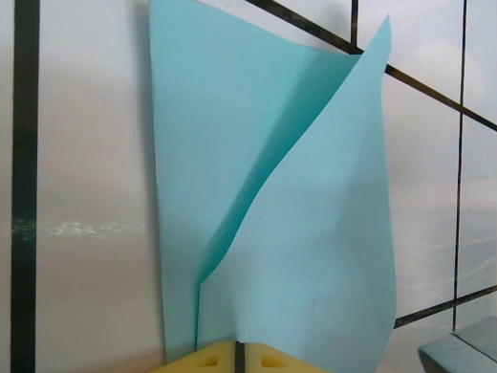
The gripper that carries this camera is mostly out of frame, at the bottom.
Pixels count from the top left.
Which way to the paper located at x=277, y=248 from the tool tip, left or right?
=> Right.
